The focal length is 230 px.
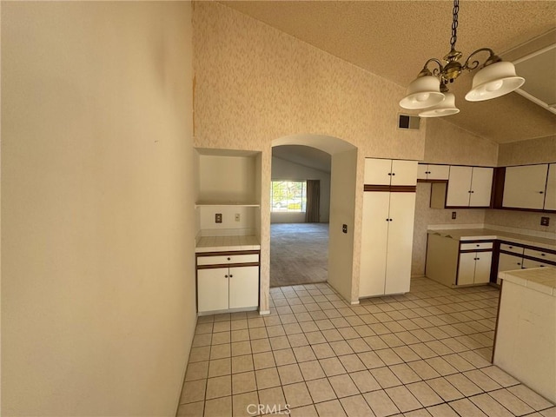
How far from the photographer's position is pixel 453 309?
3031 millimetres

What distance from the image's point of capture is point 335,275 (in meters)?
3.52

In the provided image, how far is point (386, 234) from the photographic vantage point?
10.4ft

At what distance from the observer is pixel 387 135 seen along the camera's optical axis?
2988 mm

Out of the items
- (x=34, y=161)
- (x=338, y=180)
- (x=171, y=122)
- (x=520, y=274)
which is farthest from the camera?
(x=338, y=180)

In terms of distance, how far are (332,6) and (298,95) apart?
0.82m

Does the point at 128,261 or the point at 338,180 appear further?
the point at 338,180

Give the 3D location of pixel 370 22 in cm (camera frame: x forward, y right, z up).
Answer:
(214, 88, 176)

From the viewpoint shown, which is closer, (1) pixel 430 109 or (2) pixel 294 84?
(1) pixel 430 109

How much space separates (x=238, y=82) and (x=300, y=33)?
0.89m

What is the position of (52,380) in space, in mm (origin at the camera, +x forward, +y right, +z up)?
(484, -481, -366)

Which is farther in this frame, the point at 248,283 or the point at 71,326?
the point at 248,283

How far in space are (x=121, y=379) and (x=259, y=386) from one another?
1362mm

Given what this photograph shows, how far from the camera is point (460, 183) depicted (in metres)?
3.84

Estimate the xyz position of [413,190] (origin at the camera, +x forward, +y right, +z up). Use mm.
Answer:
(3158, 1896, 248)

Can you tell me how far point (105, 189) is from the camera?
706 mm

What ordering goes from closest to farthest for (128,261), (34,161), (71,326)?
(34,161), (71,326), (128,261)

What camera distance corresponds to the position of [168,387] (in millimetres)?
1403

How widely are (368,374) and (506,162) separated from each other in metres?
4.29

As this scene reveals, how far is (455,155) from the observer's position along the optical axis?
3.86 metres

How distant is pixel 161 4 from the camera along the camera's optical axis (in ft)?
4.12

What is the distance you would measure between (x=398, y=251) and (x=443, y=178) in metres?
1.60

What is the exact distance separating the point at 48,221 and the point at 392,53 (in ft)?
10.3
